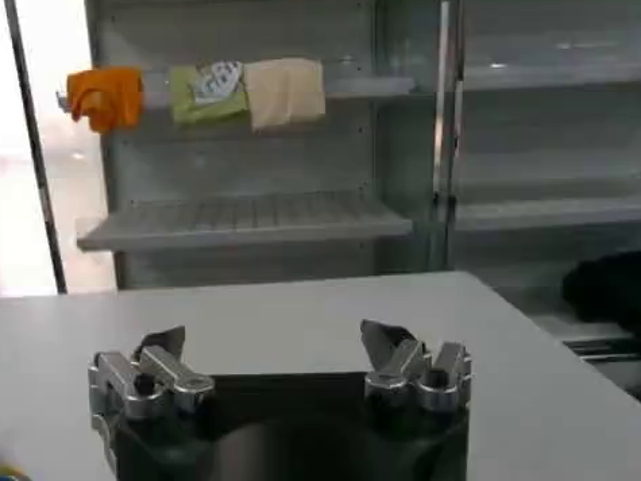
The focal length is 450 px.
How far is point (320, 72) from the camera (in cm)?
110.0
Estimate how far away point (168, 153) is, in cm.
151.5
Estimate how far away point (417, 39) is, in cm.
110.9
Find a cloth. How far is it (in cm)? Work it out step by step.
Location: (282, 81)
Edges: (248, 97), (323, 87)
Span in pixels = sqrt((323 - 248)^2 + (97 - 87)^2) = 76 px
Physical span ≈ 18.7 cm
Distance from the camera = focal length * physical span / span in pixels = 450 * 18.7 / 76 = 110.7 cm
